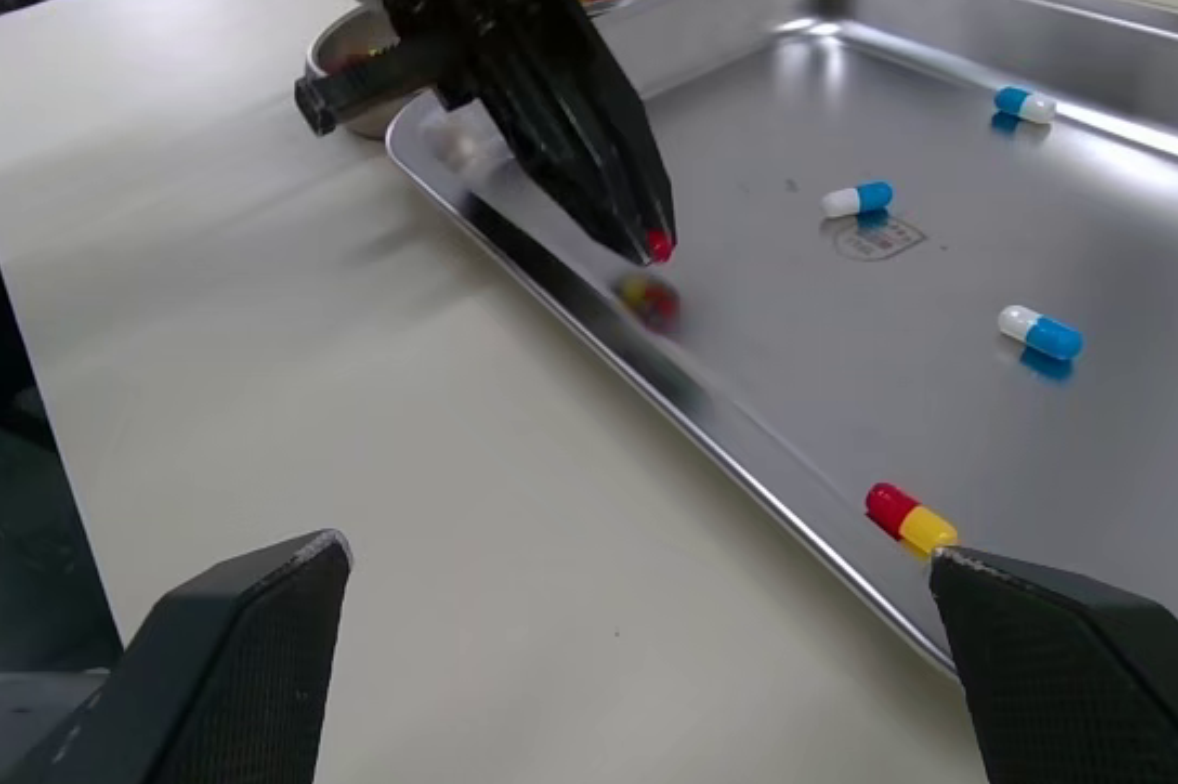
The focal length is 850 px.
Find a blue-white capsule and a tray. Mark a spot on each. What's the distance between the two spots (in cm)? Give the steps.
Blue-white capsule: at (1040, 332), depth ~ 19.7 cm
Tray: at (832, 358), depth ~ 21.1 cm
Offset across the image ~ 4.5 cm
Depth offset = 21.1 - 19.7 = 1.4 cm
Distance = sqrt(offset across the image**2 + depth offset**2) = sqrt(4.5**2 + 1.4**2) = 4.7 cm
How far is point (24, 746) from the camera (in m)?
0.324
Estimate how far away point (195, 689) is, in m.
0.062
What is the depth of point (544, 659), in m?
0.168
